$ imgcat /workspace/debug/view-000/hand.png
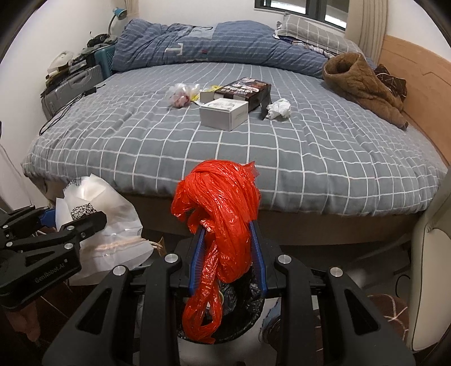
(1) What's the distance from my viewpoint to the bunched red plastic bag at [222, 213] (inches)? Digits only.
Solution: 4.3
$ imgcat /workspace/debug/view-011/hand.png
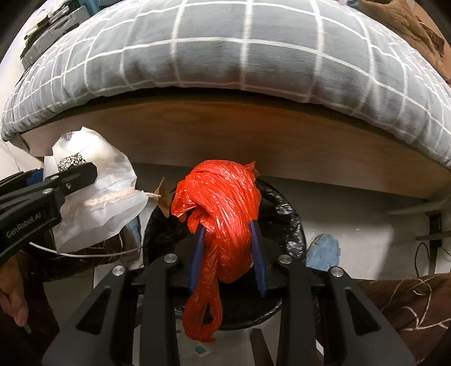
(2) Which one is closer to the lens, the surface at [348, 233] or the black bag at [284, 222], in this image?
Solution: black bag at [284, 222]
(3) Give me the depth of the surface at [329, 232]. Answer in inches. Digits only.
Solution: 19.3
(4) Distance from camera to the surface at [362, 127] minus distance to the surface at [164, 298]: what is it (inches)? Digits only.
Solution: 3.6
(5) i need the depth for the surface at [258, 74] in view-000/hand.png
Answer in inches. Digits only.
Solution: 27.5
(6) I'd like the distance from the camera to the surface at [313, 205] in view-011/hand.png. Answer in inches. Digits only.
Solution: 20.4
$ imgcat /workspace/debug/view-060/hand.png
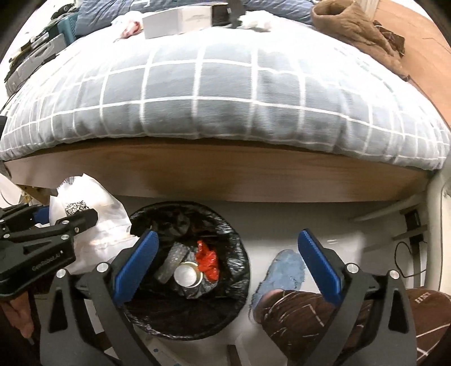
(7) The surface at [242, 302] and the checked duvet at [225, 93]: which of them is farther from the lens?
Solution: surface at [242, 302]
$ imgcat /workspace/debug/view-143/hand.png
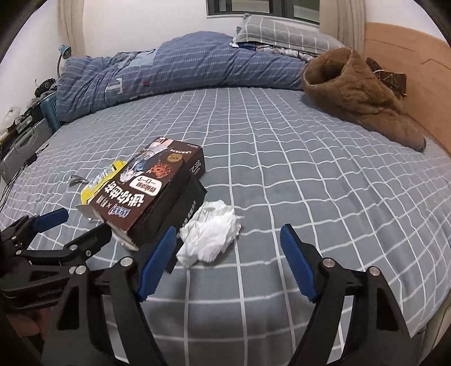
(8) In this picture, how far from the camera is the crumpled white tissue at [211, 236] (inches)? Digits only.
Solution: 5.8
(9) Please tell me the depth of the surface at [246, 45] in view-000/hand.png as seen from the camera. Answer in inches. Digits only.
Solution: 30.1
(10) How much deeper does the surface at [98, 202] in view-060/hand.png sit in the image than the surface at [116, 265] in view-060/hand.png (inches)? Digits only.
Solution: 3.1
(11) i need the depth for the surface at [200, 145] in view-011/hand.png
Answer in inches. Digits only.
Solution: 9.1
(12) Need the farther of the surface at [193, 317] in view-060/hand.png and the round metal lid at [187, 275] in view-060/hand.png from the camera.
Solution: round metal lid at [187, 275] in view-060/hand.png
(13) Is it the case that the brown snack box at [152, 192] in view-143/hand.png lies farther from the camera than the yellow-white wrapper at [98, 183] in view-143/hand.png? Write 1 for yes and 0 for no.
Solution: 0
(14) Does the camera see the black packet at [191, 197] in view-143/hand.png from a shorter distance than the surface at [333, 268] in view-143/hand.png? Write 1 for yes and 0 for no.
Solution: 0
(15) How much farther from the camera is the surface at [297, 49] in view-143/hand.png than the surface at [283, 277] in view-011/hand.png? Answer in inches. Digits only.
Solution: 21.8
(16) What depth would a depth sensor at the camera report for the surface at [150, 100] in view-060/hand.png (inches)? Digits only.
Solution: 5.1
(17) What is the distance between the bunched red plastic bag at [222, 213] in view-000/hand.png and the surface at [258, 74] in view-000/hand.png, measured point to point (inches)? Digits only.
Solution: 31.8
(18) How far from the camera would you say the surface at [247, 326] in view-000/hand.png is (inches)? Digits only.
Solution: 11.8
